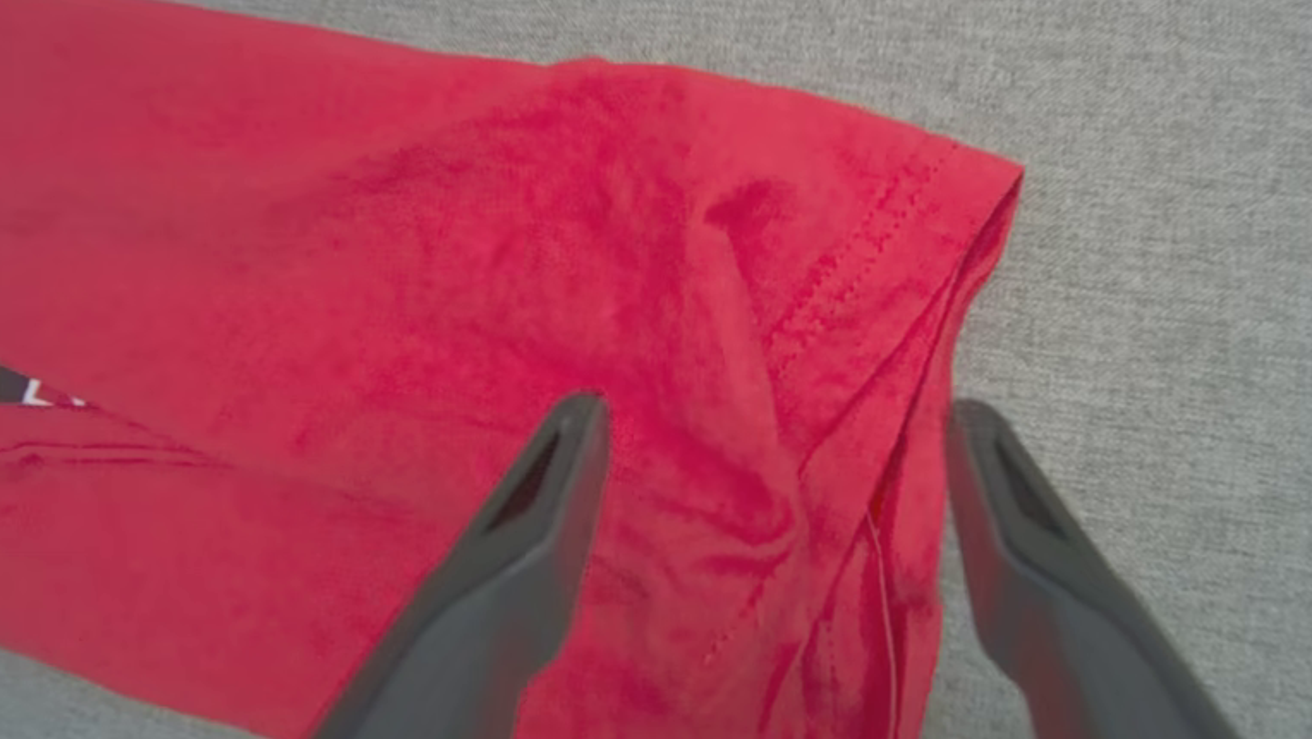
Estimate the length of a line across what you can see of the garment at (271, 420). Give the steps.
Physical span: about 15.3 cm
Edges: (222, 722), (335, 32)
Apparent span = sqrt((335 - 222)^2 + (722 - 32)^2) = 699 px
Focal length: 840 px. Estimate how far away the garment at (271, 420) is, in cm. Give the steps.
Distance = focal length * physical span / apparent span = 840 * 15.3 / 699 = 18.4 cm
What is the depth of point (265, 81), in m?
0.188
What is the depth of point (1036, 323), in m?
0.156
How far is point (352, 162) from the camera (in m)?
0.175
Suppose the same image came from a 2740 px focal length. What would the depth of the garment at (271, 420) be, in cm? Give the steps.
Distance = focal length * physical span / apparent span = 2740 * 15.3 / 699 = 60.0 cm
